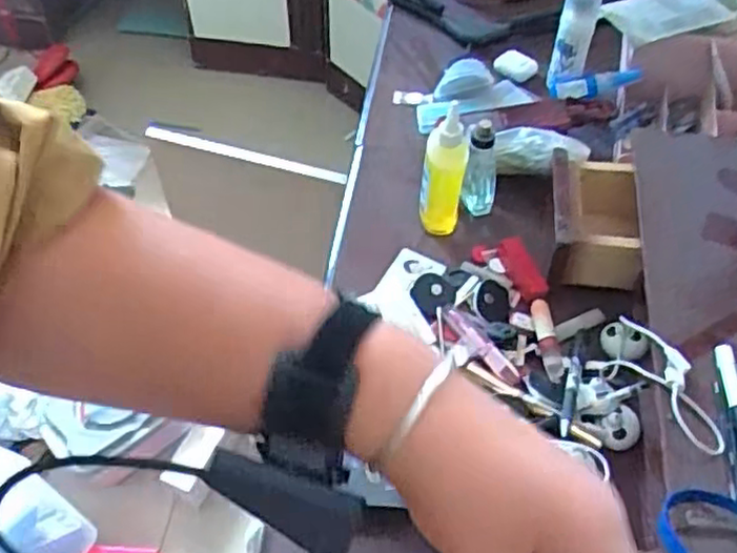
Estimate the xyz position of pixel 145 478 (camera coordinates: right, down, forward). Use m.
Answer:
(-0.395, 0.358, 1.292)

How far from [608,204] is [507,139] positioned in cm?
13.3

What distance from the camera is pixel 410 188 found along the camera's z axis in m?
0.872

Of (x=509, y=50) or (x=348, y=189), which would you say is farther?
(x=509, y=50)

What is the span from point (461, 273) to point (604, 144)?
255 millimetres

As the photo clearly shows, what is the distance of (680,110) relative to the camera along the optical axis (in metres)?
0.914

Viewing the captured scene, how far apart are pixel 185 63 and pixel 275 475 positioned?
2074 millimetres

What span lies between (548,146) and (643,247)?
0.594 ft

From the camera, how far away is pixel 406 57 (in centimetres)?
103.8

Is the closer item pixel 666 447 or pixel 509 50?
pixel 666 447

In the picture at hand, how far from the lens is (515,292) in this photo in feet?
2.525

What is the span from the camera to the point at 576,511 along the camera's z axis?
28.8 centimetres

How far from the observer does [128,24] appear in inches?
85.04

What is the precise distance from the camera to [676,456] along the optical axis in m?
0.561

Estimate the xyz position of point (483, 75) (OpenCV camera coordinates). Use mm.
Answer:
(144, -252, 908)

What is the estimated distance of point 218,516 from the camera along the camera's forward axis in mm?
1271

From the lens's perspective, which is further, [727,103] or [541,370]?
[727,103]

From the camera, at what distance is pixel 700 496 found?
1.764 ft

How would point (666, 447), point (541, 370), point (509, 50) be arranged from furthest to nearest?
point (509, 50) > point (541, 370) > point (666, 447)

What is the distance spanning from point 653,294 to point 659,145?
0.633 ft

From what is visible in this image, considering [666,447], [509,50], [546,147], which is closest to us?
[666,447]

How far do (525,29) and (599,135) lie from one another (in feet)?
0.760

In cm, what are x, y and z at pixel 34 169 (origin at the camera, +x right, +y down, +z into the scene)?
(-14.3, -4.6, 30.9)
